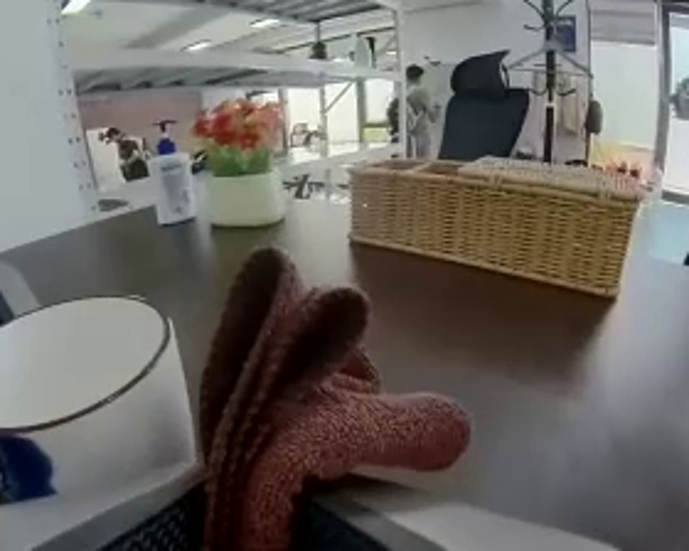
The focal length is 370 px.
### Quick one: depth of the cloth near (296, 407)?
It's about 0.084 metres away.

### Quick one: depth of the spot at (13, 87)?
It's about 0.530 metres away.

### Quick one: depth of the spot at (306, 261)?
It's about 0.421 metres away.

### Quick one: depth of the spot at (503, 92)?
It's about 1.273 metres away.

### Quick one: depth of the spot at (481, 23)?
It's about 4.334 metres away.

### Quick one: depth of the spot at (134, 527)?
It's about 0.057 metres away.

